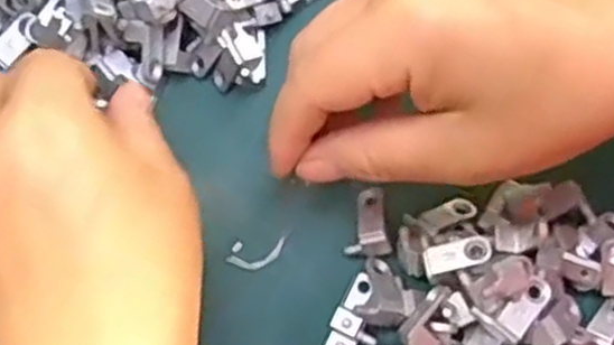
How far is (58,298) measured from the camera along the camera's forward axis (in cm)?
21.4

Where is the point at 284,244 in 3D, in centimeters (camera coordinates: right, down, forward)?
(-0.9, 2.7, 31.4)

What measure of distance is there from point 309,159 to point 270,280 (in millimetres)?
59

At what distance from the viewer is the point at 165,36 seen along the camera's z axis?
317mm

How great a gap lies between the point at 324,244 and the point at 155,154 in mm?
82

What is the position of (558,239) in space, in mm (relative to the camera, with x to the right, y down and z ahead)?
(86, 23, 296)

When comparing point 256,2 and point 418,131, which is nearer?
point 418,131

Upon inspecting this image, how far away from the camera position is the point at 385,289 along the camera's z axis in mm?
301

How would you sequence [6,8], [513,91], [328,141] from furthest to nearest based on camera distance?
[6,8] → [328,141] → [513,91]

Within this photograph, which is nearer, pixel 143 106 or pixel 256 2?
pixel 143 106

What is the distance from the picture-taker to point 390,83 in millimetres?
241

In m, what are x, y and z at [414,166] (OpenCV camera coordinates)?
(0.032, -0.002, 0.258)

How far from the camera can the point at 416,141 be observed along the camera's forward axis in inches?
10.02

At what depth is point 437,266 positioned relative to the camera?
28.7cm

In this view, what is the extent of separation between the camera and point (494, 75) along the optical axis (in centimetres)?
23.3

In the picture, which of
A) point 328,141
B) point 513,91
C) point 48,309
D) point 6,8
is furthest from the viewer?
point 6,8

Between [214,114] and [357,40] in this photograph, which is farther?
[214,114]

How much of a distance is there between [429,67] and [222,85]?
0.372 feet

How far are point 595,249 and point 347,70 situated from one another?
0.388 ft

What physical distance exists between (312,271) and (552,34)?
0.127 meters

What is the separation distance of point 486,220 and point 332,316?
0.065 metres

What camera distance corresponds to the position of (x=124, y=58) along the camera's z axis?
315 millimetres

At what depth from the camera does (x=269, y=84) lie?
32.7 centimetres
